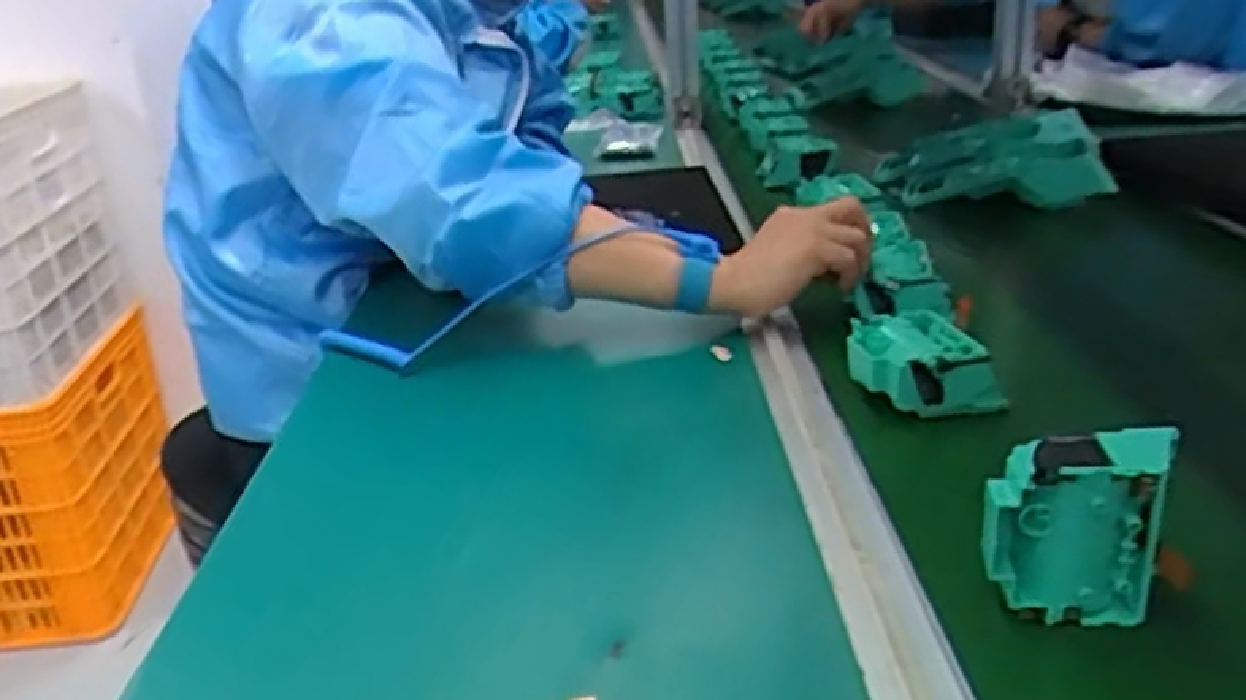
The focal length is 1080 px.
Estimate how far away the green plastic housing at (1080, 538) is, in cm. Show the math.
Opposite edges: (1082, 434), (1082, 626)
True span: about 8.1 cm
Apparent span = 626 - 434 = 192 px
Distance from the camera = focal length * true span / apparent span = 1080 * 8.1 / 192 = 45.6 cm
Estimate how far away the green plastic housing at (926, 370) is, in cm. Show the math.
Opposite edges: (846, 363), (992, 363)
True span: about 8.9 cm
Apparent span = 992 - 846 = 146 px
Distance from the camera = focal length * true span / apparent span = 1080 * 8.9 / 146 = 65.8 cm
